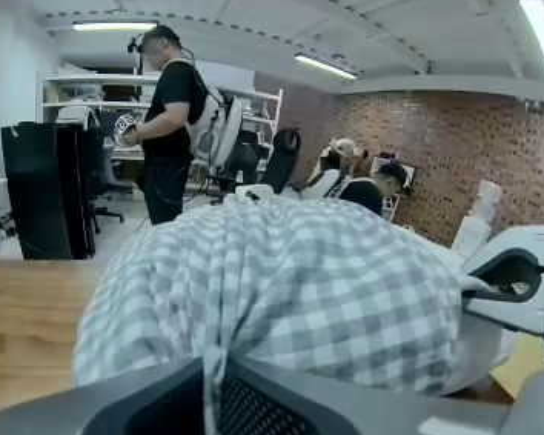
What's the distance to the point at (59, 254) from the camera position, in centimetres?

106.1 cm

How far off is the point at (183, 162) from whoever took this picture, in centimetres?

123.9 cm

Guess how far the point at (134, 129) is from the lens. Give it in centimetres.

104.1 cm

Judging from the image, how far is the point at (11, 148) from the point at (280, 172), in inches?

62.8 in

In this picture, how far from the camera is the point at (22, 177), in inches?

33.8 in

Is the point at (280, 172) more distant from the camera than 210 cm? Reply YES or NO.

NO

